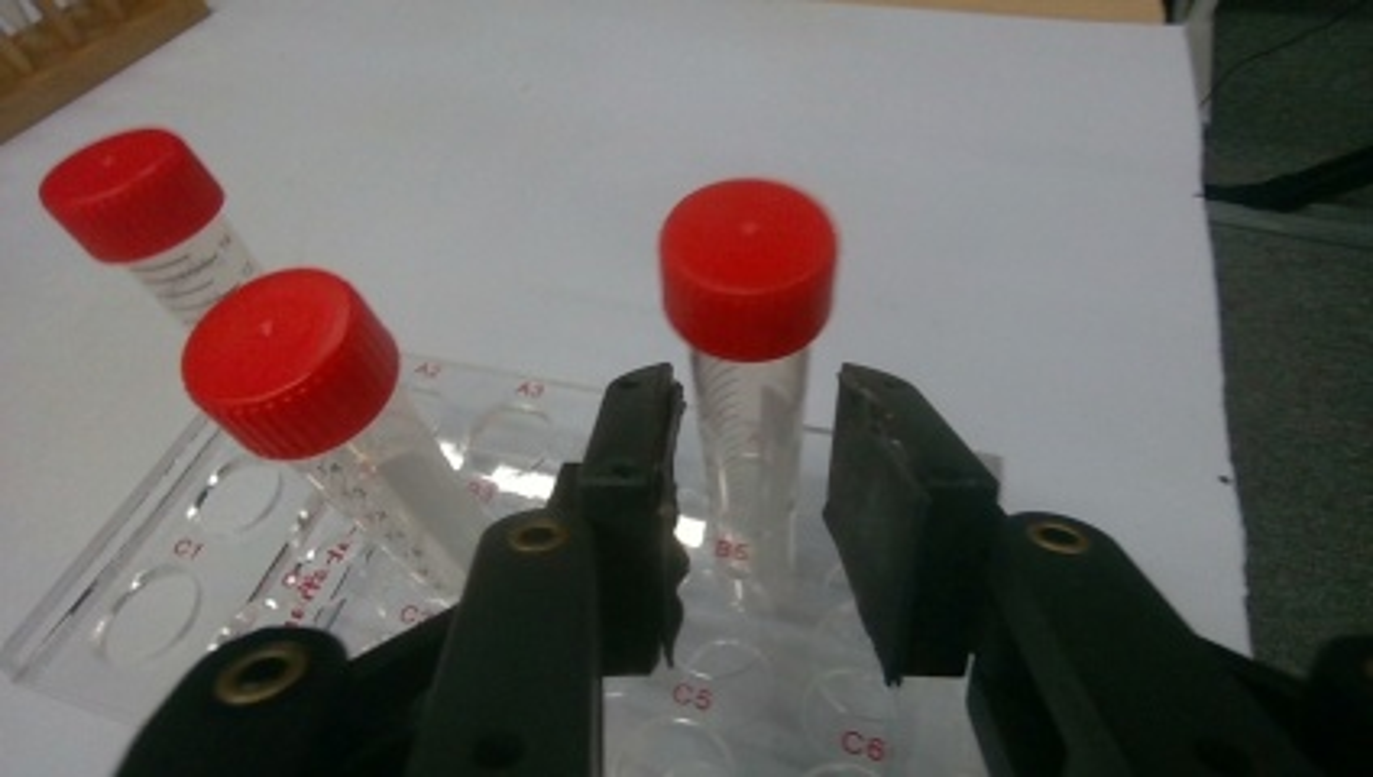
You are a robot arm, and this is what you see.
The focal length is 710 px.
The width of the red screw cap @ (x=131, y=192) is 20 mm.
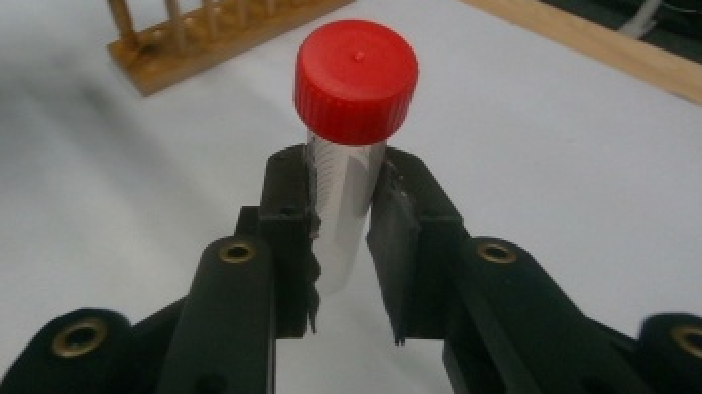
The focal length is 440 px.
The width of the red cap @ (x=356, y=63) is 17 mm.
